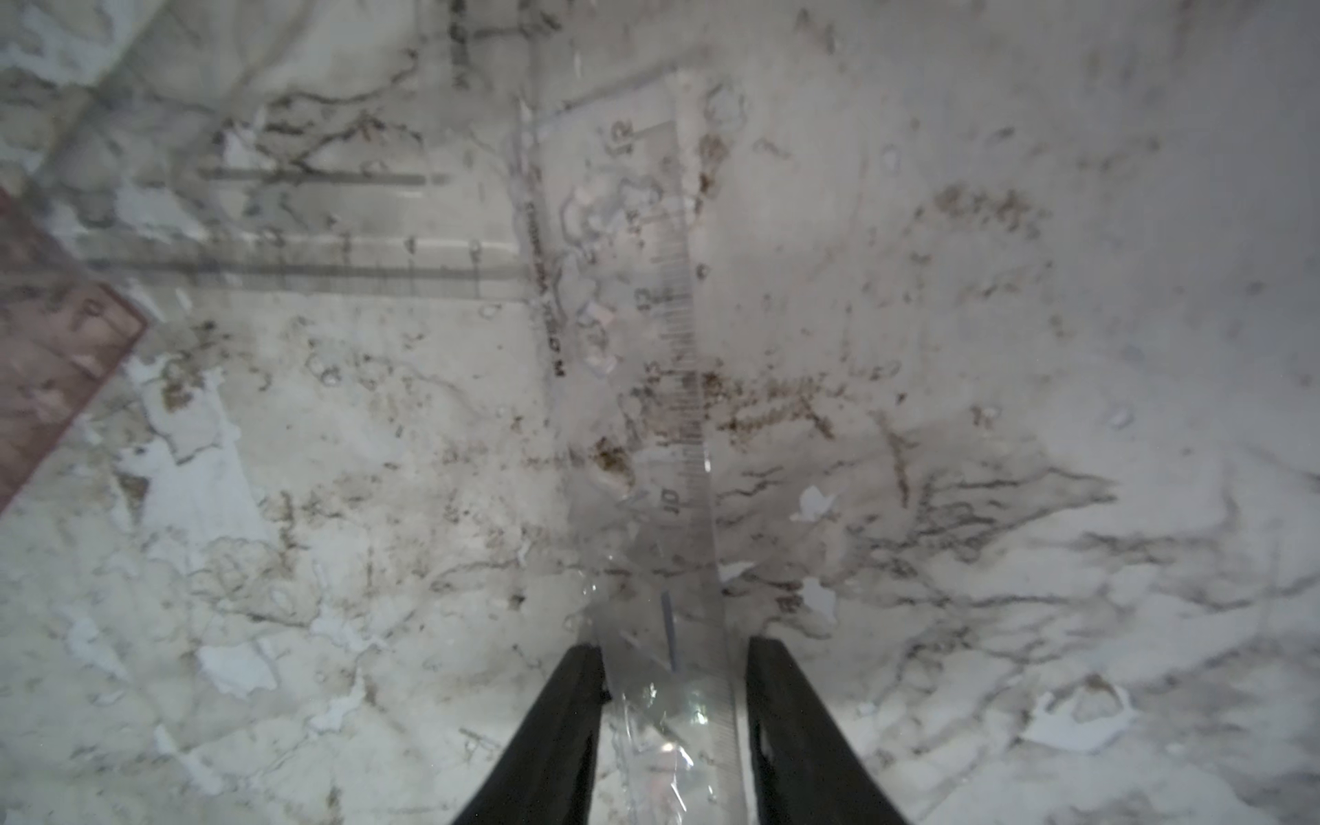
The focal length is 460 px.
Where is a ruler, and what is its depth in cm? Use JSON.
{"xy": [602, 213], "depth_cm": 7.6}
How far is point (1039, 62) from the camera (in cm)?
7.3
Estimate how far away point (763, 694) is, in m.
0.08
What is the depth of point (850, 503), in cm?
9.0
